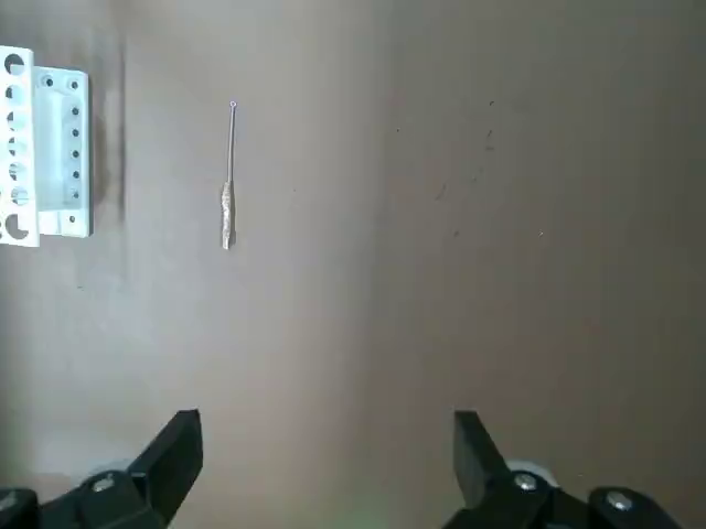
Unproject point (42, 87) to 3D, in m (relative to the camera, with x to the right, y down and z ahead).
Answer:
(-0.394, -0.226, 0.536)

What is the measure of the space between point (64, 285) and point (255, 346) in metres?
0.290

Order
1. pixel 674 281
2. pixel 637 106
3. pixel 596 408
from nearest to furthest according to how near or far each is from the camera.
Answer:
pixel 637 106
pixel 674 281
pixel 596 408

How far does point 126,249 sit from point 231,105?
25.0 centimetres

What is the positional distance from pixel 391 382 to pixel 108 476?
538 millimetres

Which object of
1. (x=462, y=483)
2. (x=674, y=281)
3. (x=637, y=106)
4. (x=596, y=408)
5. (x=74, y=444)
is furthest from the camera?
(x=74, y=444)

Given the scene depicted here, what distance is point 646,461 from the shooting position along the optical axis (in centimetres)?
61.2

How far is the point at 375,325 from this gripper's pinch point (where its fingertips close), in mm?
446

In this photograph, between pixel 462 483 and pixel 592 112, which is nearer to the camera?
pixel 462 483

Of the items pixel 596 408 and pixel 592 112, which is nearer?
pixel 592 112

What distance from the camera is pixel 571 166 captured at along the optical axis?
1.791 ft

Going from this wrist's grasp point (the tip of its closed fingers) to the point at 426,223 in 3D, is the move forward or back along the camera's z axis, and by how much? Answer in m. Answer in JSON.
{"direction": "forward", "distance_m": 0.414}

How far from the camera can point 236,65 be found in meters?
0.546

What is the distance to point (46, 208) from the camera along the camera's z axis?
54.7cm

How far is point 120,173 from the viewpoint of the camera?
578mm

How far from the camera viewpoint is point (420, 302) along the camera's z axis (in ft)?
1.934

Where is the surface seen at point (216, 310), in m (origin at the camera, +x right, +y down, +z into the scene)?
(-0.196, 0.063, 0.607)

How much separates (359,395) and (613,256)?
397 mm

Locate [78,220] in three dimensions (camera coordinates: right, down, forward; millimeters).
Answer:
(-374, -62, 576)

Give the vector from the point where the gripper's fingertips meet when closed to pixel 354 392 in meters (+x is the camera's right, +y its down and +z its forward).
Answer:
(0.009, 0.129, 0.463)

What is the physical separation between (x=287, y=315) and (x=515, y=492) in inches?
20.74

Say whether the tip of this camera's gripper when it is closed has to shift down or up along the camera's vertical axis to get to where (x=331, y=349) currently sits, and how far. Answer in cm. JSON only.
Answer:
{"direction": "down", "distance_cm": 6.4}

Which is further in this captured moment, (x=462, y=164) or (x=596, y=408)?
(x=596, y=408)

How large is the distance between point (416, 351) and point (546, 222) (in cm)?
24.7

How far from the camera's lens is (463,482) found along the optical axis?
0.122 m

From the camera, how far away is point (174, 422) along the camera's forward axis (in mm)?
151

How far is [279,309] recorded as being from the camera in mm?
602
